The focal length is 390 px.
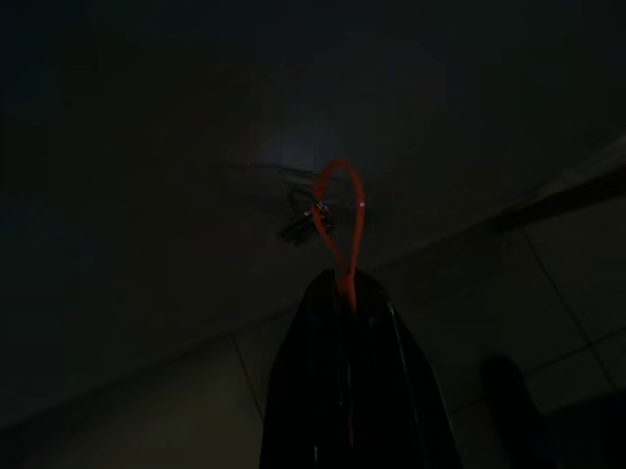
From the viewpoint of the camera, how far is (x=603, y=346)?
687 millimetres

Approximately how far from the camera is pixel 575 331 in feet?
2.277

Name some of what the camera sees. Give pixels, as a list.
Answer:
- keys [300,216]
